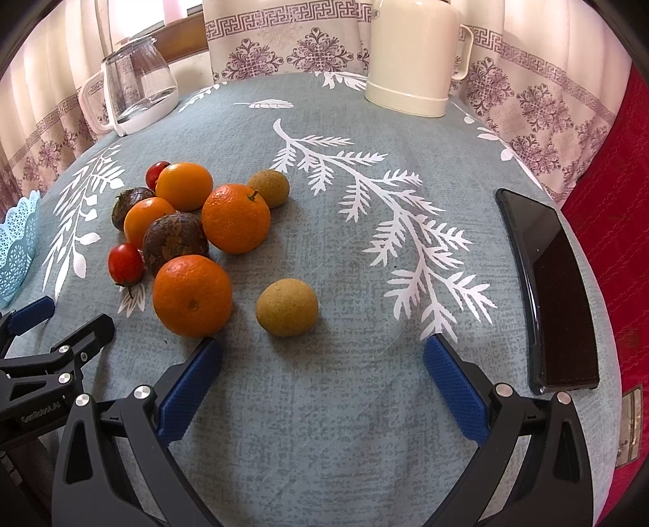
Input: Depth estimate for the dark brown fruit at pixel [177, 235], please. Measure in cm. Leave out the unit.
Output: 12.0
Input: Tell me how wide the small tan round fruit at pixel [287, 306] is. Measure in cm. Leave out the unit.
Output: 2.7
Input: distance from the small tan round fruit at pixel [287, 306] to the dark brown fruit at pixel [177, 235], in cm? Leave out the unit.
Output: 7.6
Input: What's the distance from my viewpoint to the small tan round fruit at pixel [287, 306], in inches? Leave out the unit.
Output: 4.0
